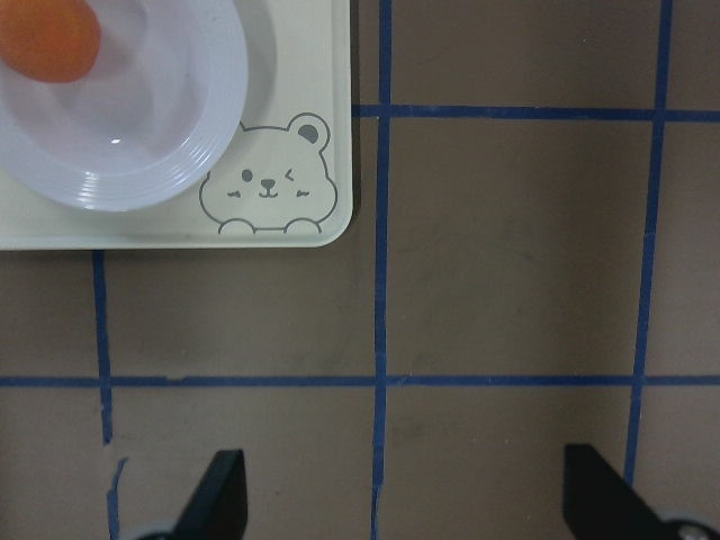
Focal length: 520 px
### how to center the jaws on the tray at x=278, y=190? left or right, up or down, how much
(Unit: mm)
84 mm left, then 93 mm up.

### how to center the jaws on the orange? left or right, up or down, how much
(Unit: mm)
230 mm left, then 196 mm up.

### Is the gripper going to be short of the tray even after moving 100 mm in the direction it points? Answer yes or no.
Yes.

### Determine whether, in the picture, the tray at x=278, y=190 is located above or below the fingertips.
Above.

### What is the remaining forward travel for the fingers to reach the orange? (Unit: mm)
About 223 mm.

